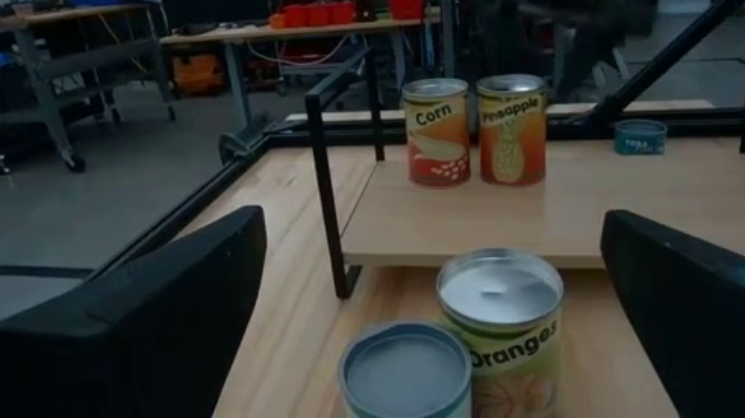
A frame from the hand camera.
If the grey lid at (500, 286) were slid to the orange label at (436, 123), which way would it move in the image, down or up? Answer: up
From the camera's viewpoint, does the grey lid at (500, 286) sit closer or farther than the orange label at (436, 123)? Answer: closer
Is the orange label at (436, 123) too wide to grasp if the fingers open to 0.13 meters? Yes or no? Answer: no
